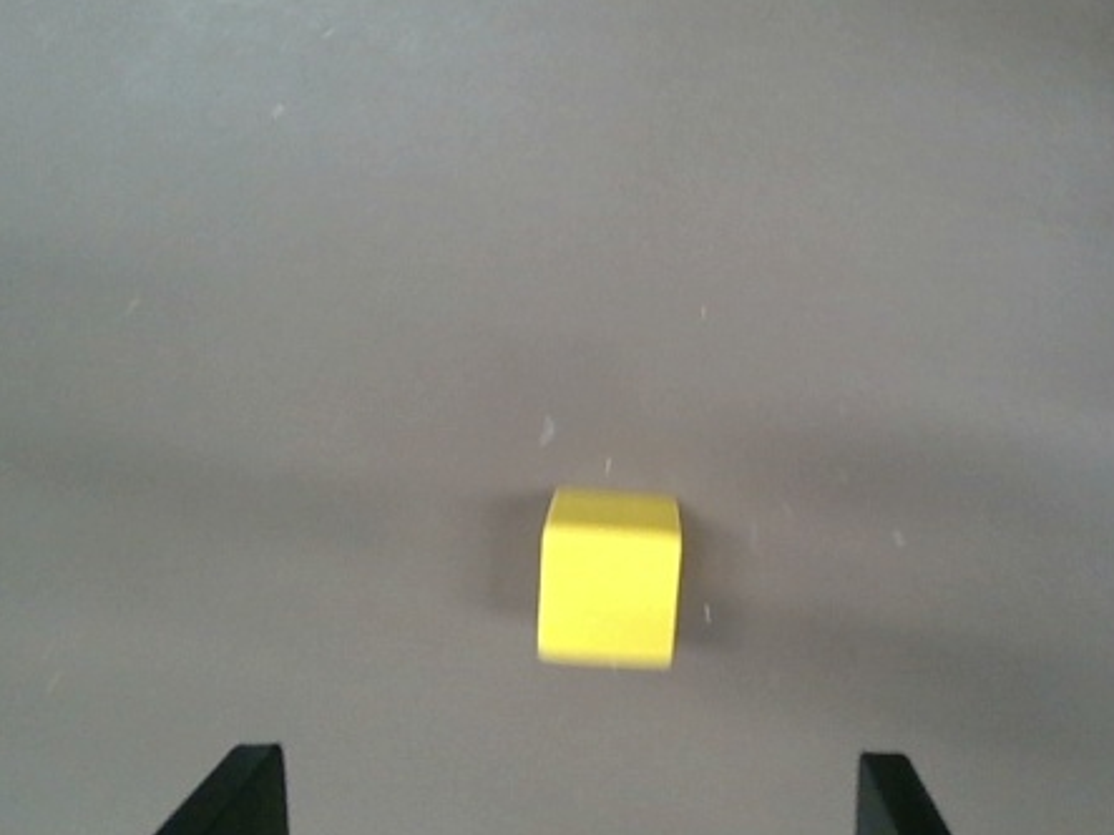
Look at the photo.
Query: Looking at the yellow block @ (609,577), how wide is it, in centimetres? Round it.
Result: 5 centimetres
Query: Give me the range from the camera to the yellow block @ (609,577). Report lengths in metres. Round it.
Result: 0.35 metres
